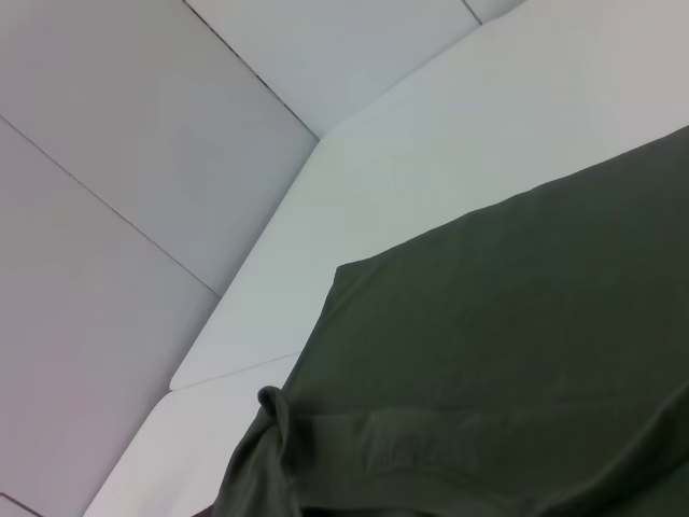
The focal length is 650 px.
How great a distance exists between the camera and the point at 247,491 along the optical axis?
0.554 metres

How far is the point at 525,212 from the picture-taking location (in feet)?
1.750

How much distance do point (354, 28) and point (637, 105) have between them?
64.3 cm

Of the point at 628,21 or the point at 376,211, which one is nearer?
the point at 628,21

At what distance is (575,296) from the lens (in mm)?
418

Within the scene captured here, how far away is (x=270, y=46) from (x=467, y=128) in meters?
0.536

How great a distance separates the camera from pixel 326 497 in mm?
469

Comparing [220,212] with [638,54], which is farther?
[220,212]

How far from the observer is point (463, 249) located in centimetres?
56.7

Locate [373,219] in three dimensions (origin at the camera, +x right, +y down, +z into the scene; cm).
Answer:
(2.7, -5.0, 78.3)

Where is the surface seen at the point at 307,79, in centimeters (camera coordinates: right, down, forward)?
(-7.9, -32.7, 117.9)

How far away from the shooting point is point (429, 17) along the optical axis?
3.305 ft

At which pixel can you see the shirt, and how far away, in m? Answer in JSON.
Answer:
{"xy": [517, 345], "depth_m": 0.427}

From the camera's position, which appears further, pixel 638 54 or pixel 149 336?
pixel 149 336

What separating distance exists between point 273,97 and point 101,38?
1.042 ft

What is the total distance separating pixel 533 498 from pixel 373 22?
34.41 inches

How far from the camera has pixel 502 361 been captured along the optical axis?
0.427 metres

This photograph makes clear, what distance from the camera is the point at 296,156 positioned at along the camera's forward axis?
1.233 m
